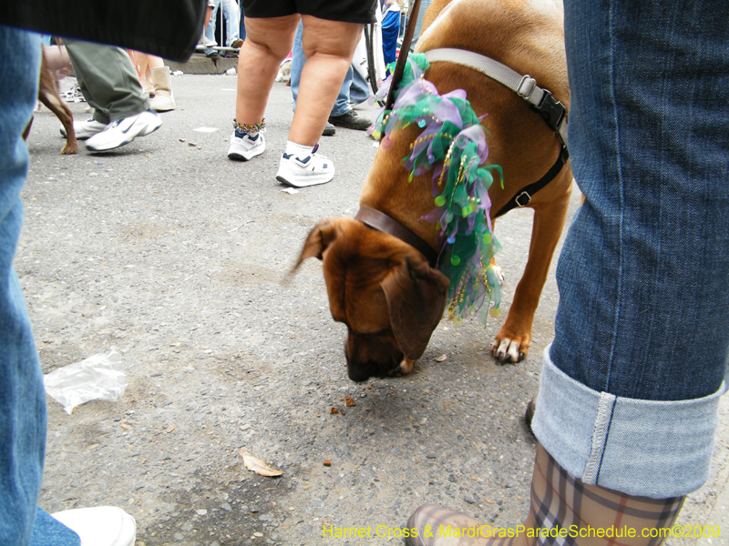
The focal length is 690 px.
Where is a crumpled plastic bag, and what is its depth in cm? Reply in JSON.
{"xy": [87, 380], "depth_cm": 129.5}
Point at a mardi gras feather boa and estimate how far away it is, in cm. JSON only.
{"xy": [450, 183], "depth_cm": 113.6}
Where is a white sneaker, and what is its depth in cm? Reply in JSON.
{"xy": [124, 131], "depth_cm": 264.2}
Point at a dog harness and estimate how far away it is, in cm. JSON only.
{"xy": [525, 93], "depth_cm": 123.0}
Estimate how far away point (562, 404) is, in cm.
81.4
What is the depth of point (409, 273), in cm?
112.7
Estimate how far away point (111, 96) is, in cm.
255.5
